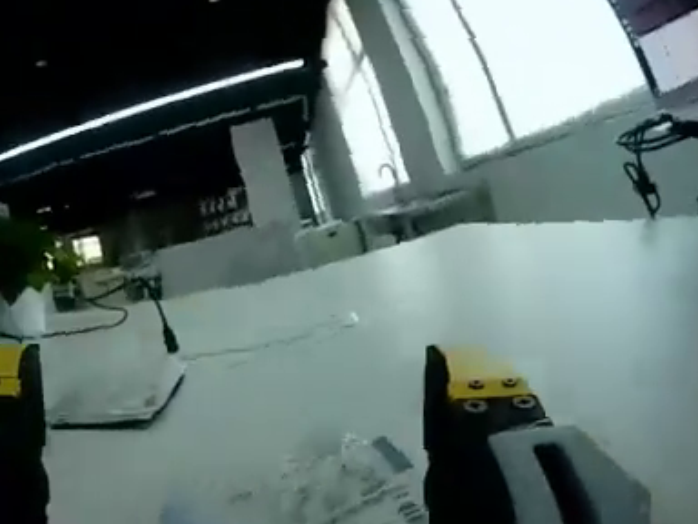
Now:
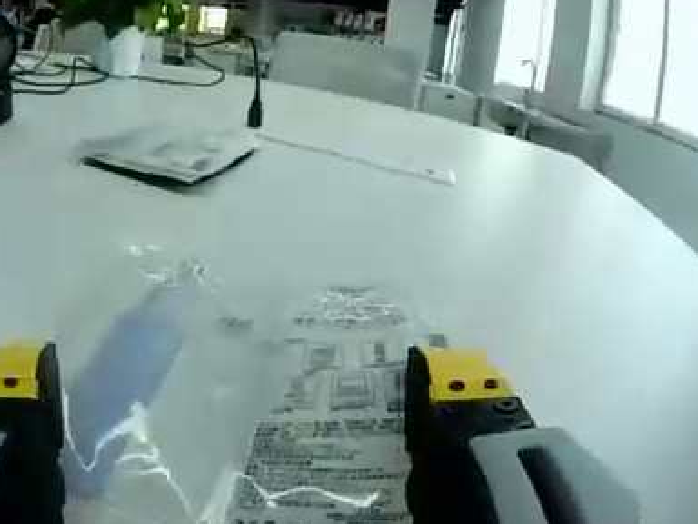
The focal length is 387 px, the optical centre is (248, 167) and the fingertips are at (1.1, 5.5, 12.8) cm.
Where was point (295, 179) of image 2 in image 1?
[232, 381]
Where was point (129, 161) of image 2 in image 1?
[91, 415]
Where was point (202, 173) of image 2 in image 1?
[155, 408]
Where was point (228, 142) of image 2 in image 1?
[161, 374]
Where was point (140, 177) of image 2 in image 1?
[107, 426]
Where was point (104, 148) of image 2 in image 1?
[63, 410]
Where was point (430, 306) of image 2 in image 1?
[395, 427]
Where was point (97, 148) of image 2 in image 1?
[57, 412]
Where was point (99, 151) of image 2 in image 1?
[60, 415]
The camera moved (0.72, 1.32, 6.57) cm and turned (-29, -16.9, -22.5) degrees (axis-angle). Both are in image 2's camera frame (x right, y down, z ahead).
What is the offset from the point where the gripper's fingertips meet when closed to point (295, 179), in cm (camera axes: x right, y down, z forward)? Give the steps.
Same point in image 1: (232, 381)
Lens distortion: too large to triangulate
Estimated depth ≈ 34.5 cm
Right of the camera = (x − centre x) × depth / focal length = (295 − 248) × 34.5 / 387 = 4.2 cm
Down from the camera = (y − centre y) × depth / focal length = (179 − 167) × 34.5 / 387 = 1.1 cm
Offset = (right, down, depth) − fingertips = (4.2, 1.1, 34.5) − (1.1, 5.5, 12.8) = (3.1, -4.4, 21.7) cm
Between the fingers? no
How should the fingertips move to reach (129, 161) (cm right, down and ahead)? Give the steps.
Same point in image 1: (91, 415)
Lens distortion: too large to triangulate
Estimated depth ≈ 30.8 cm
Right of the camera ≈ -9.8 cm
Down from the camera ≈ -0.6 cm
Offset = (right, down, depth) − fingertips = (-9.8, -0.6, 30.8) − (1.1, 5.5, 12.8) = (-10.9, -6.1, 18.0) cm
Between the fingers? no
